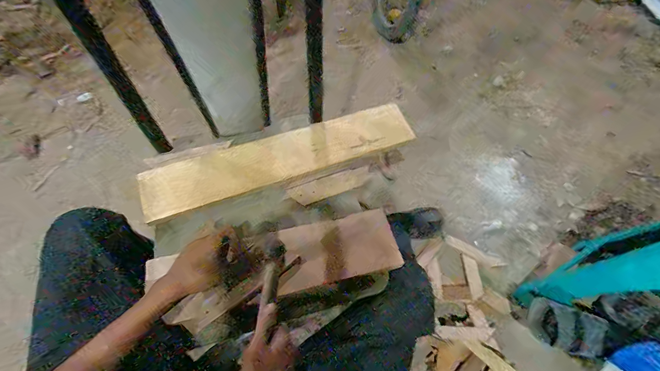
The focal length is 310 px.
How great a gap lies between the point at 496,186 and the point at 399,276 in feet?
2.664

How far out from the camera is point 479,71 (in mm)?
1401

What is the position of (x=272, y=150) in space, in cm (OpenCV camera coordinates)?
(-12.2, -7.3, 65.5)

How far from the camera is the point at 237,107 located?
2.377ft

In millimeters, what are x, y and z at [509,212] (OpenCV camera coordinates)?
(637, 95, 1095)

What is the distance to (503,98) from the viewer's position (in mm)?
1357

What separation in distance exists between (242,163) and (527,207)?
3.325 ft

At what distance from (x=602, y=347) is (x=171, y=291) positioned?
940 millimetres

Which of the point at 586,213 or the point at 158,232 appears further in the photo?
the point at 586,213

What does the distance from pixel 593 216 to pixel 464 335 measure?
2.208ft

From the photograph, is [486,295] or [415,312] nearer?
[415,312]

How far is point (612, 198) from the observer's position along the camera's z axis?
3.502ft

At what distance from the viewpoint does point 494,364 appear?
30.90 inches

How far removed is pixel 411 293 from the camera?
53.2 centimetres

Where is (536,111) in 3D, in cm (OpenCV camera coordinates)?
(87.7, -31.5, 131.6)

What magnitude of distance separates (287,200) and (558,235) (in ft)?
3.189

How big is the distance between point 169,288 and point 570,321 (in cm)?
91.3

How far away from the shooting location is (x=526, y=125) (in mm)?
1332

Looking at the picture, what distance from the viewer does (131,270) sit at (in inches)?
20.09

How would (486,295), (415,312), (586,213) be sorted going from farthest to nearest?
(586,213)
(486,295)
(415,312)

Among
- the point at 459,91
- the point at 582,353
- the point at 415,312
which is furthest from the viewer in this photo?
the point at 459,91

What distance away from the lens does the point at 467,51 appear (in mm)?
1361
